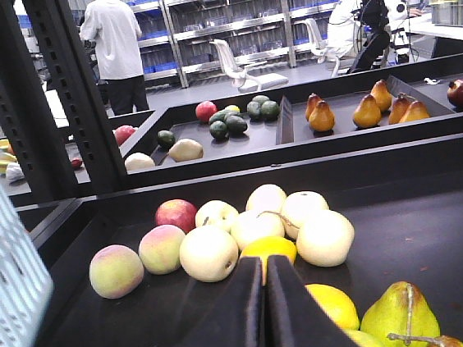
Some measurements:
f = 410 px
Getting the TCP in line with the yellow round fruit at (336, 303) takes 8 centimeters to the right and 21 centimeters down.
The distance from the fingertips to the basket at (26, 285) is 40 centimeters.
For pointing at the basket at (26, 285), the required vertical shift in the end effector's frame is down.
